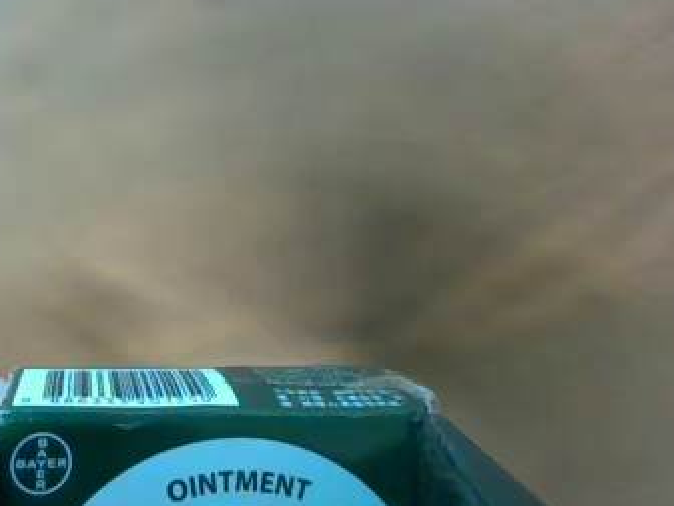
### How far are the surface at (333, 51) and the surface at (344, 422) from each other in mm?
314 millimeters.

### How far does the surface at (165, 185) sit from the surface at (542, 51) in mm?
208 millimeters.

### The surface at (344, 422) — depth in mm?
85 millimeters.

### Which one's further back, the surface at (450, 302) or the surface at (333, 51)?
The surface at (333, 51).

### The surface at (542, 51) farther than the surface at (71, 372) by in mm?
268 millimeters.

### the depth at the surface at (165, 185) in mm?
343 millimeters.

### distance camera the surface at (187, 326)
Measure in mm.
310 millimeters.

